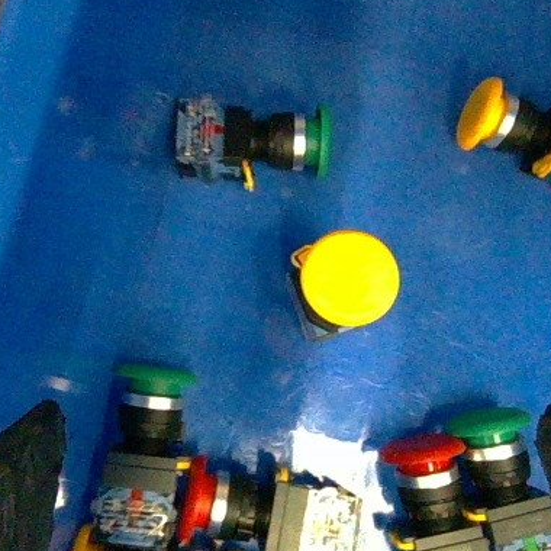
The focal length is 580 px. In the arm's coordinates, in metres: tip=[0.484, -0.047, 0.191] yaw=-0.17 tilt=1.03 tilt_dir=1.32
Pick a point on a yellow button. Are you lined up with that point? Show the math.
Yellow button: pixel (350, 280)
Spot straight below the gripper: (204, 521)
Offset right in the picture ≈ 0.042 m
Offset up in the picture ≈ 0.074 m
Picture right, in the arm's axes = (cos(yaw), sin(yaw)) = (cos(-0.17), sin(-0.17)) = (0.986, -0.169)
Picture up, in the arm's axes = (-sin(yaw), cos(yaw)) = (0.169, 0.986)
Move = offset right × picture right + offset up × picture up = 0.042 × (0.986, -0.169) + 0.074 × (0.169, 0.986) = (0.054, 0.066) m
Target = tip + move = (0.484, -0.047) + (0.054, 0.066) = (0.538, 0.019) m
Distance to move = √(0.054² + 0.066²) = 0.085 m
Lined up (within 0.02 m)? 0.085 ≥ 0.02, so no
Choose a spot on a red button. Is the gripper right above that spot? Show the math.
Red button: pixel (422, 451)
Spot straight below the gripper: (204, 521)
Offset right in the picture ≈ 0.087 m
Offset up in the picture ≈ 0.028 m
Picture right, in the arm's axes = (cos(yaw), sin(yaw)) = (cos(-0.17), sin(-0.17)) = (0.986, -0.169)
Picture up, in the arm's axes = (-sin(yaw), cos(yaw)) = (0.169, 0.986)
Move = offset right × picture right + offset up × picture up = 0.087 × (0.986, -0.169) + 0.028 × (0.169, 0.986) = (0.091, 0.013) m
Target = tip + move = (0.484, -0.047) + (0.091, 0.013) = (0.575, -0.034) m
Distance to move = √(0.091² + 0.013²) = 0.092 m
Lined up (within 0.02 m)? 0.092 ≥ 0.02, so no
